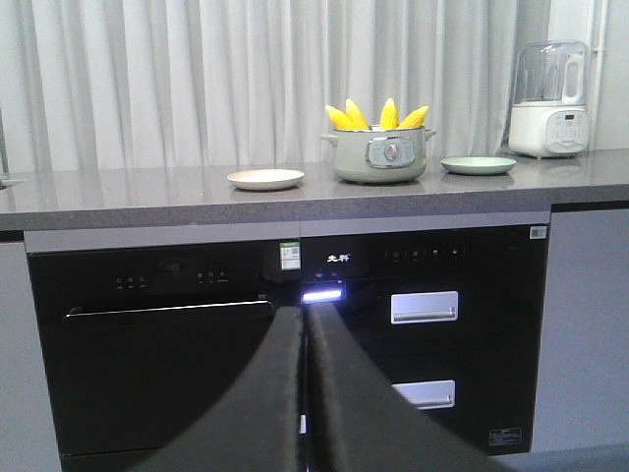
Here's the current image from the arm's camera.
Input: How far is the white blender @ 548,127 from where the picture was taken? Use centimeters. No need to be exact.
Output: Looks like 154 cm.
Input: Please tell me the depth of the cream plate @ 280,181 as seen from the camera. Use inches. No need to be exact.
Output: Maybe 46 in.
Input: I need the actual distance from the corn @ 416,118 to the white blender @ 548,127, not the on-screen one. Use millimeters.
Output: I'd say 545 mm.
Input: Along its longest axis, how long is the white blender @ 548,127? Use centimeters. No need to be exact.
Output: I make the white blender @ 548,127 about 37 cm.
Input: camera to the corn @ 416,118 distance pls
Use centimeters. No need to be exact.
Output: Somewhere near 127 cm.
